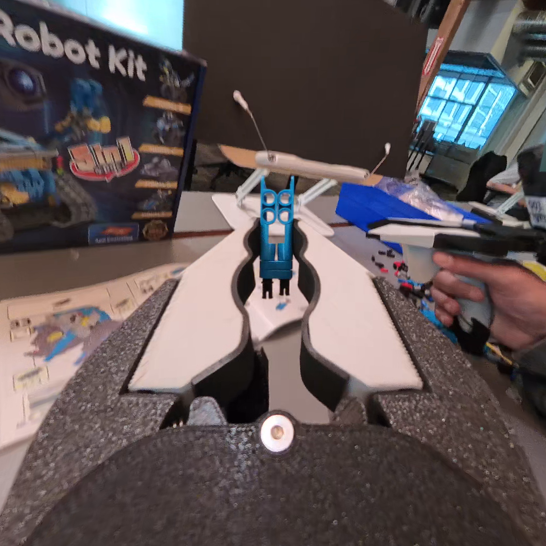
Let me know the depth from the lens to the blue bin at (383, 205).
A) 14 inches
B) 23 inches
B)
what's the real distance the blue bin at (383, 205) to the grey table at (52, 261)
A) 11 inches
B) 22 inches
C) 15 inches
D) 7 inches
B)
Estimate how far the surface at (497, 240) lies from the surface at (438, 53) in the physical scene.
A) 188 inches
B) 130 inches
A)
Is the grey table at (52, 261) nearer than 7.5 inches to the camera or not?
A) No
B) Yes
A)
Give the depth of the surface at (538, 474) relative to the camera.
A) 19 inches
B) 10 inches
B)
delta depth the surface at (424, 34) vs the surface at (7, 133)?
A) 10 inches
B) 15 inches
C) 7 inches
A)
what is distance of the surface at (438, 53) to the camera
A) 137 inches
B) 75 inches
A)
